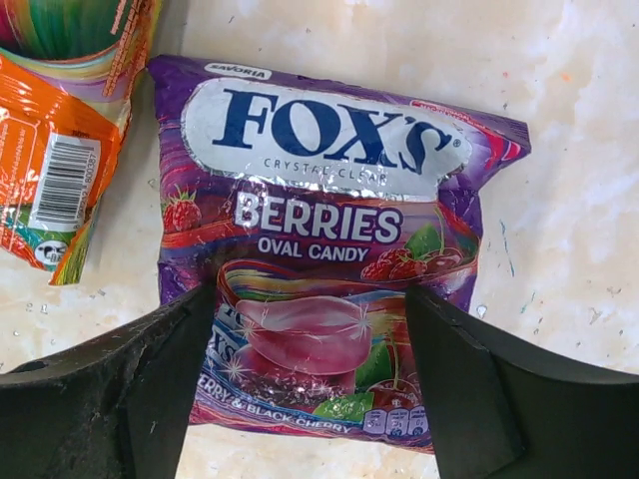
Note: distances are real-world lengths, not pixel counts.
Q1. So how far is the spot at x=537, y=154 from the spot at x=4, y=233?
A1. 20.1 centimetres

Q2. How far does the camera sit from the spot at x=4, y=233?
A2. 13.6 centimetres

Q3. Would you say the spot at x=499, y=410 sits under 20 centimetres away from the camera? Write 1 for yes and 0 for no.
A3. 1

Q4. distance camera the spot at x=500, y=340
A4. 9.3 centimetres

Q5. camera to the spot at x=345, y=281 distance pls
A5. 13.2 centimetres

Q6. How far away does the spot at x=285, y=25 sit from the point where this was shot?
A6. 15.0 centimetres

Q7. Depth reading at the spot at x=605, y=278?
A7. 16.2 centimetres

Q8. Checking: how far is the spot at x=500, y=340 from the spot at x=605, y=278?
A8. 10.3 centimetres

